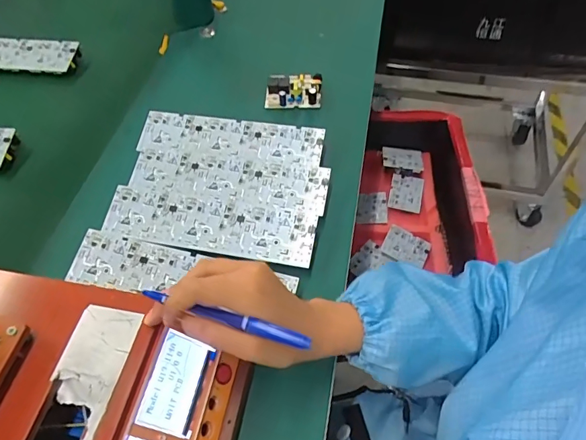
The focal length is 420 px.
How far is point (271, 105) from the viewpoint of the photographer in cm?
60.6

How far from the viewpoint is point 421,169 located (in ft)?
2.773

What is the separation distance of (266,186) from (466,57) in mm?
793

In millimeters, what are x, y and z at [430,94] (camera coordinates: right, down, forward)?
(507, -462, 1561)

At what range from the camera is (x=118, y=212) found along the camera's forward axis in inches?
19.01

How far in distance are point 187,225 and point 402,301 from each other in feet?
0.804

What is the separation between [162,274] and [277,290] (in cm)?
15.5

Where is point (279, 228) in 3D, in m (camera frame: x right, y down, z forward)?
(-0.015, 0.009, 0.461)

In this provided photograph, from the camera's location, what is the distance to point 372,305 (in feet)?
1.209

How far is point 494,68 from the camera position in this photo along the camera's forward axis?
1.038 metres

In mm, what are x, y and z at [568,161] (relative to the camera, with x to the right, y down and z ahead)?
(790, -168, 1212)

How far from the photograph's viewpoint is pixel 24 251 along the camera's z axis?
58.5 centimetres

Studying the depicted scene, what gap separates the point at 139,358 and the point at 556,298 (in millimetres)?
303

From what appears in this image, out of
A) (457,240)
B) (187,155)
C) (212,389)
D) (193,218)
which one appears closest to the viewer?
(212,389)

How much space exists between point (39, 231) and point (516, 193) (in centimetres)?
122.8

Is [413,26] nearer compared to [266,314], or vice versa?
[266,314]

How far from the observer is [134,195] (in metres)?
0.492

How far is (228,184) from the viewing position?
0.503m

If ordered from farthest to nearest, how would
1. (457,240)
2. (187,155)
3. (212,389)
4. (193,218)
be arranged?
(457,240) > (187,155) > (193,218) > (212,389)

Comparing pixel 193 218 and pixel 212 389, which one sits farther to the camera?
pixel 193 218

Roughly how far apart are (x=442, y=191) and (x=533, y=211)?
0.551 metres

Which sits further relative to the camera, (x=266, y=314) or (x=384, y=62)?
(x=384, y=62)

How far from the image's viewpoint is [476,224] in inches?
26.83
